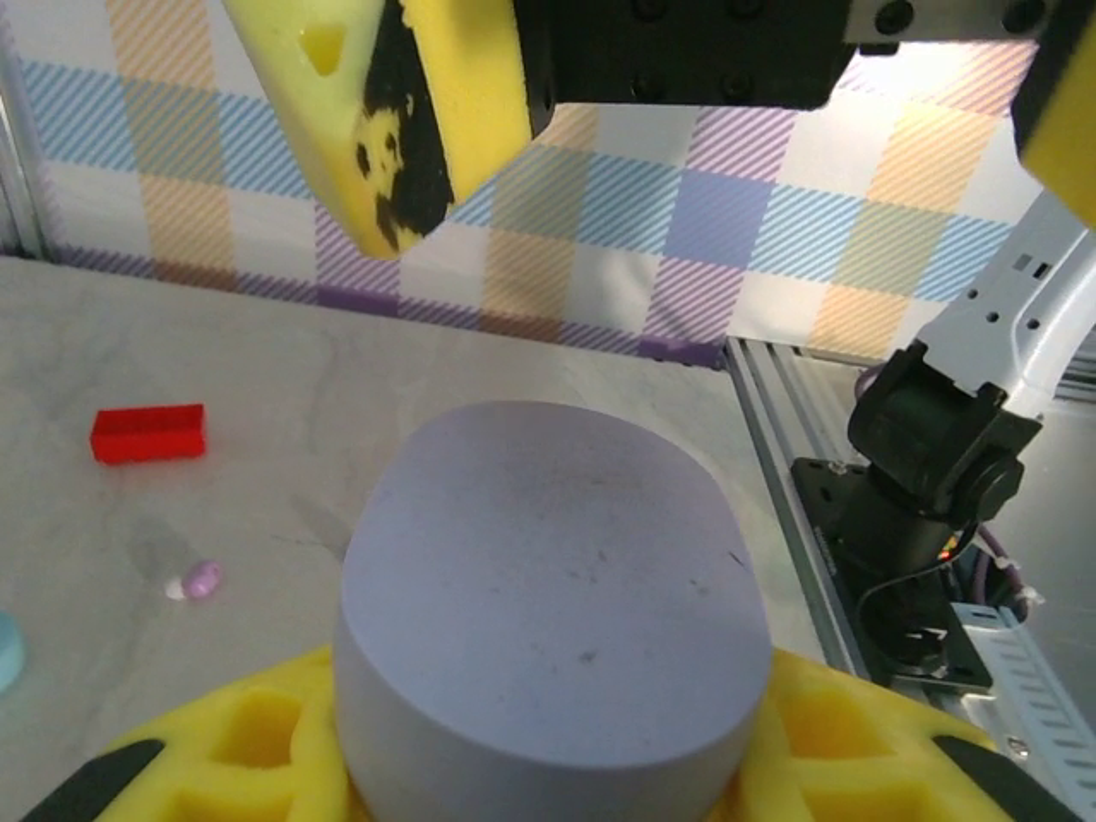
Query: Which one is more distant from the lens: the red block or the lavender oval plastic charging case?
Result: The red block
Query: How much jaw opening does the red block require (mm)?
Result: 34 millimetres
